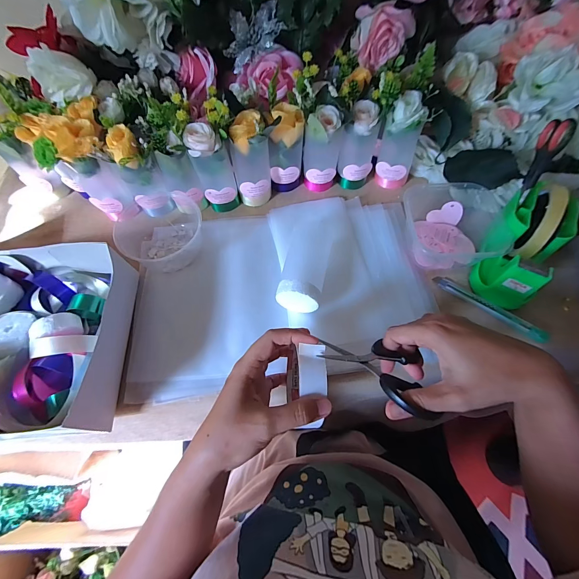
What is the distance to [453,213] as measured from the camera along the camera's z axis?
0.43 m

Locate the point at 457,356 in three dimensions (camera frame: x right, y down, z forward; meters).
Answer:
(0.137, 0.053, 0.258)

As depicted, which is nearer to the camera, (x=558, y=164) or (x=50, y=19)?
(x=50, y=19)

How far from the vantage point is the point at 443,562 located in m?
0.25

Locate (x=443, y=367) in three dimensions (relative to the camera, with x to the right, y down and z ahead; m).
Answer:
(0.132, 0.065, 0.269)

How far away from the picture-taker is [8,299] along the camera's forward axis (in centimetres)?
38.4

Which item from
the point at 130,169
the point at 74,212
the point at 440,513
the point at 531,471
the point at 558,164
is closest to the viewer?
the point at 531,471

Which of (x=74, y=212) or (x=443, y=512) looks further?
(x=74, y=212)

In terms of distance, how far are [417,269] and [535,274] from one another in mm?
125

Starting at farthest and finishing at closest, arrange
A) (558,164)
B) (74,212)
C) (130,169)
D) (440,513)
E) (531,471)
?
(74,212)
(558,164)
(130,169)
(440,513)
(531,471)

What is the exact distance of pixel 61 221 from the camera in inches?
18.91

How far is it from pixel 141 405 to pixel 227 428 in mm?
165

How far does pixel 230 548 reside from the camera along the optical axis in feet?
0.83

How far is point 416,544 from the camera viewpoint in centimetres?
26.1

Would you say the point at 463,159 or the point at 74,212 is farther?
the point at 74,212

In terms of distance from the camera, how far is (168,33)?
364 millimetres

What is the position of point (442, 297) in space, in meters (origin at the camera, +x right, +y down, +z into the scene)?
(0.199, 0.008, 0.404)

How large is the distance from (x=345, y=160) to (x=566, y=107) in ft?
0.94

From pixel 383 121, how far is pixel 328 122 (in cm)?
8.1

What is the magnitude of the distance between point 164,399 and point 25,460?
0.39m

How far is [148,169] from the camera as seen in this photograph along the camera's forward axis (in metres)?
0.40

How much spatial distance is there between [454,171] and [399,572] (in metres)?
0.44

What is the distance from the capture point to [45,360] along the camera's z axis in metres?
0.33
